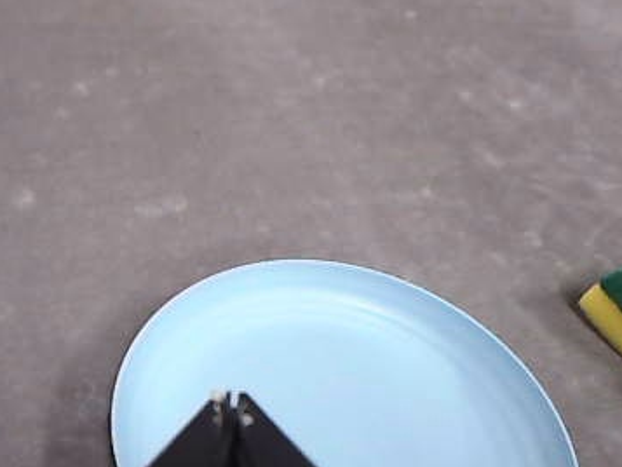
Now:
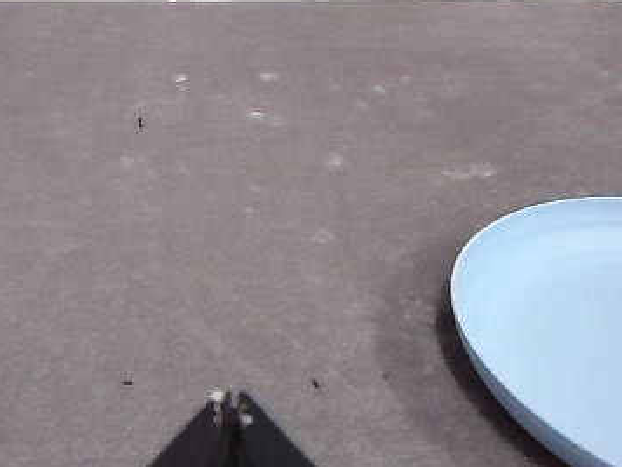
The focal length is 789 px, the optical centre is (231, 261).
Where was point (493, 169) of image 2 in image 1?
[186, 202]
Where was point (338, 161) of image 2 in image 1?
[29, 198]
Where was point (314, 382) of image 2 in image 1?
out of view
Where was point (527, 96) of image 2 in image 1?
[228, 96]
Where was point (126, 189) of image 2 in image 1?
out of view
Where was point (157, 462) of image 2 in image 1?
on the gripper
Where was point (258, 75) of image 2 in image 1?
out of view
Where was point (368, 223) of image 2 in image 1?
[52, 287]
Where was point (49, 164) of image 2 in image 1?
out of view
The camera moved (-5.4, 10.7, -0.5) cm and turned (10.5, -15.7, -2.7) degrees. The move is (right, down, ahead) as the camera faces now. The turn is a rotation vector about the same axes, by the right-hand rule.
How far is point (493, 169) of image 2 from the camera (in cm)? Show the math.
In image 1: (186, 202)
Lens distortion: small
With the camera's turn undone = (186, 202) rotated by (-10.5, 15.7, 2.7) degrees = (405, 351)
Disparity in y = 351 − 169 = 182 px
Pixels from centre = 351 − 261 = 90 px
Depth = (focal length × move down − pixels from centre × move ahead) ÷ disparity = (789 × 10.7 − 90 × (-0.5)) ÷ 182 = (8442.3 − (-45)) ÷ 182 = 8487.3 ÷ 182 = 46.6 cm
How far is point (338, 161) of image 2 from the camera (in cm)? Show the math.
In image 1: (29, 198)
Lens distortion: small
With the camera's turn undone = (29, 198) rotated by (-10.5, 15.7, 2.7) degrees = (250, 339)
Disparity in y = 339 − 161 = 178 px
Pixels from centre = 339 − 261 = 78 px
Depth = (focal length × move down − pixels from centre × move ahead) ÷ disparity = (789 × 10.7 − 78 × (-0.5)) ÷ 178 = (8442.3 − (-39)) ÷ 178 = 8481.3 ÷ 178 = 47.6 cm
